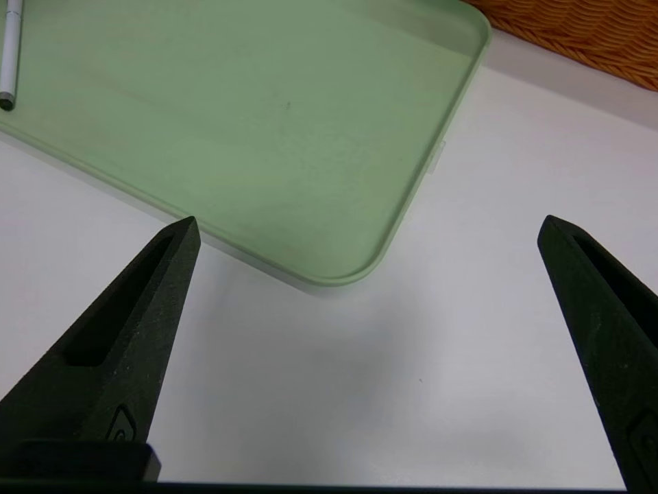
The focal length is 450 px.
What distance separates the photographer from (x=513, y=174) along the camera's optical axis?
301 millimetres

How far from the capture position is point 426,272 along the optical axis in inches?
10.55

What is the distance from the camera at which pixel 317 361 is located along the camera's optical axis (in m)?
0.243

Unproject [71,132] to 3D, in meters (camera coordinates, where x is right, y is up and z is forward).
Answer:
(-0.175, 0.078, 0.300)

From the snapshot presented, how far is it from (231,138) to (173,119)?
0.044m

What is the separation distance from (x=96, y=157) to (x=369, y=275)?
0.640ft

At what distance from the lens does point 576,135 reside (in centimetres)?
31.7

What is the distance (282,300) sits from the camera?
0.844 ft

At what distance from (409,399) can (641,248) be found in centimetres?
18.1

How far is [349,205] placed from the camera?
0.284 m

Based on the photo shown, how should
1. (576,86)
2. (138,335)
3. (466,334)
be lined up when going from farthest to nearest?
(576,86), (466,334), (138,335)

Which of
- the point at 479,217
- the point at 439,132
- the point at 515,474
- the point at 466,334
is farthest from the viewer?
the point at 439,132

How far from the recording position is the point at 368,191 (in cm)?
28.9

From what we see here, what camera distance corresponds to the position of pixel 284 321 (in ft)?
0.827

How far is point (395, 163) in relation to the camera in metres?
0.299

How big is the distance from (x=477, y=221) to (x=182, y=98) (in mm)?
220

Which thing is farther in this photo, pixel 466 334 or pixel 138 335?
pixel 466 334

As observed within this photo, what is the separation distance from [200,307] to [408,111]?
0.196m

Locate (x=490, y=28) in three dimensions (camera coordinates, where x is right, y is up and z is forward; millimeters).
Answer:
(126, 171, 347)

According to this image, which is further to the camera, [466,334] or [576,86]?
[576,86]

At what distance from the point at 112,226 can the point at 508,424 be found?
25.5 cm

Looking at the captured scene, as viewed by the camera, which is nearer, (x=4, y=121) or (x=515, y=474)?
(x=515, y=474)

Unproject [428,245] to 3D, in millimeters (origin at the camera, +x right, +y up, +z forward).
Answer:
(62, 1, 275)
